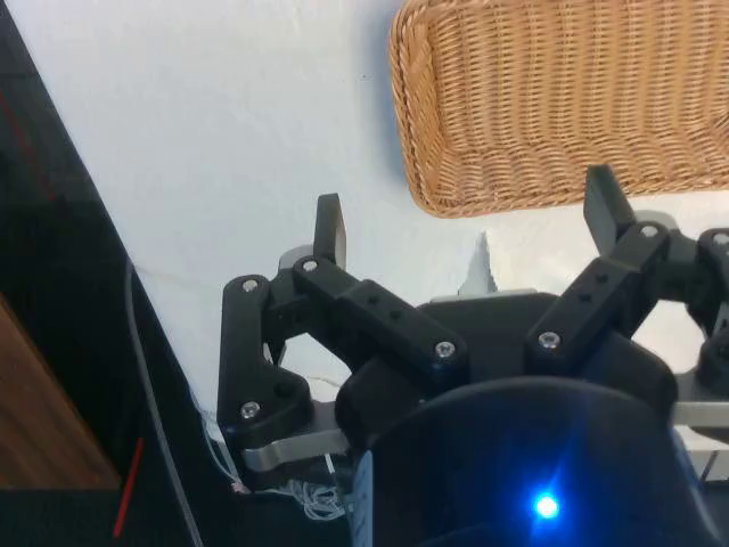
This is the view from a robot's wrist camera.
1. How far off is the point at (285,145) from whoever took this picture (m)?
Estimated at 0.626 m.
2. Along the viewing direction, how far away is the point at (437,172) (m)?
Looks like 0.599 m.
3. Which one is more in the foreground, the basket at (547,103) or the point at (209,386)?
Pretty sure it's the basket at (547,103).
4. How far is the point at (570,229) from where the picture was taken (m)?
It's about 0.687 m away.
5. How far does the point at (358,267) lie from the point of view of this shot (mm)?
The point at (358,267) sits about 731 mm away.
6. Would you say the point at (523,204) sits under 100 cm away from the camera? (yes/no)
yes
